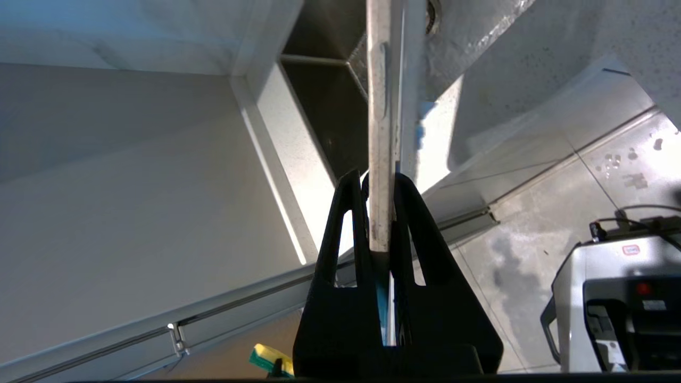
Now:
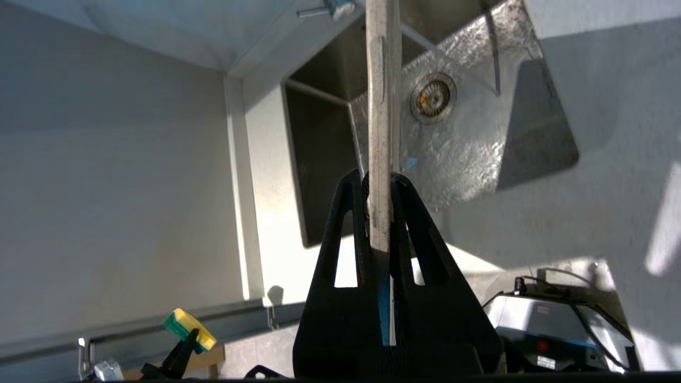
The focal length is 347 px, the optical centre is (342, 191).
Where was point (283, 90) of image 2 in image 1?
[281, 66]
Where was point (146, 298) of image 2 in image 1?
[213, 279]
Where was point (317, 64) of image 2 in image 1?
[303, 29]
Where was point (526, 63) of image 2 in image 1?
out of view
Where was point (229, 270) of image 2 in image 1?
[281, 243]
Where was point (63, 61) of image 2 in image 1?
[91, 99]
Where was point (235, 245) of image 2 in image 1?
[280, 220]
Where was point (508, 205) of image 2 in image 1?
[506, 56]
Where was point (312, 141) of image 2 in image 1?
[321, 104]
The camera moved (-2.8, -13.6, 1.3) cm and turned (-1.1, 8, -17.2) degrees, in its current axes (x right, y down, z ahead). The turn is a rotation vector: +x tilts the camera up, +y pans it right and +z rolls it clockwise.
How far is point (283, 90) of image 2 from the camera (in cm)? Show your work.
In image 1: (281, 66)
Lens distortion: small
Corrected for the turn = (281, 66) rotated by (1.1, -8, 17.2) degrees = (272, 35)
Shift in y = 35 − 90 = -55 px
Pixels from centre = 35 − 191 = -156 px
Depth = (focal length × move down − pixels from centre × move ahead) / shift = (347 × (-13.6) − (-156) × 1.3) / (-55) = (-4719.2 − (-202.8)) / (-55) = -4516.4 / (-55) = 82.1 cm
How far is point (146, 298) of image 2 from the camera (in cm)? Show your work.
In image 1: (213, 279)
Lens distortion: small
Corrected for the turn = (213, 279) rotated by (1.1, -8, 17.2) degrees = (134, 226)
Shift in y = 226 − 298 = -72 px
Pixels from centre = 226 − 191 = 35 px
Depth = (focal length × move down − pixels from centre × move ahead) / shift = (347 × (-13.6) − 35 × 1.3) / (-72) = (-4719.2 − 45.5) / (-72) = -4764.7 / (-72) = 66.2 cm
